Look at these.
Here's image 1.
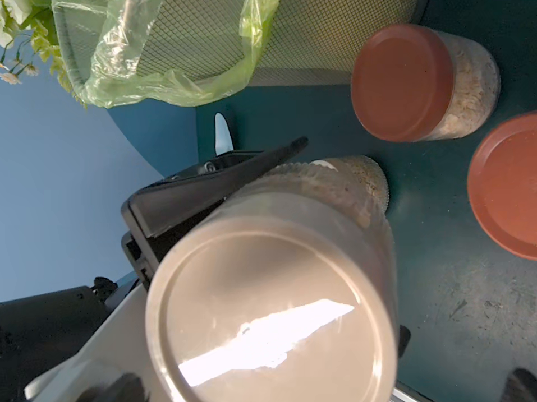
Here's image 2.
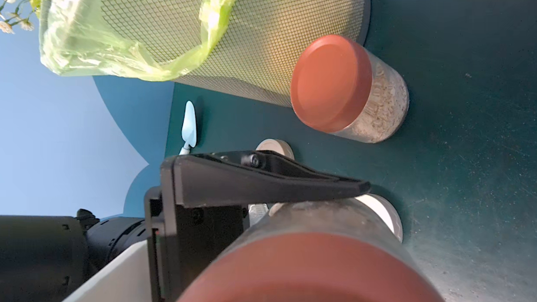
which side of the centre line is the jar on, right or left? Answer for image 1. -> right
